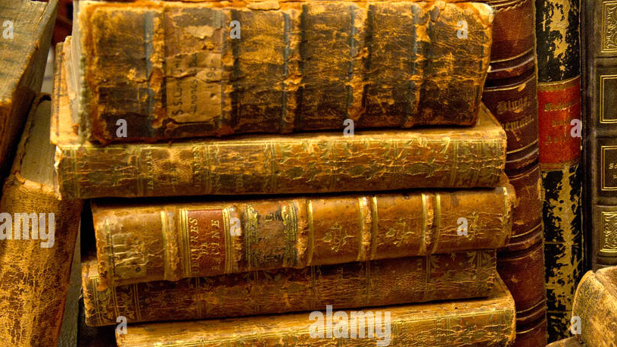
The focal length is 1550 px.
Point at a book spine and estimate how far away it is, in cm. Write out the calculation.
Position in the image: (291, 233)
Edge pixels: (99, 245), (509, 216)
Apparent size = sqrt((509 - 99)^2 + (245 - 216)^2) = 411 px
Real size ≈ 17.8 cm
Distance from the camera = focal length * real size / apparent size = 1550 * 17.8 / 411 = 67.1 cm
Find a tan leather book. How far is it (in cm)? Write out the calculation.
Position in the image: (277, 160)
Edge pixels: (57, 160), (501, 160)
Apparent size = 501 - 57 = 444 px
Real size ≈ 18.9 cm
Distance from the camera = focal length * real size / apparent size = 1550 * 18.9 / 444 = 66.0 cm
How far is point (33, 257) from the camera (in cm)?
69.1
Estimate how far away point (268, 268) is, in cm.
68.2
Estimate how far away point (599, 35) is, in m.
0.725
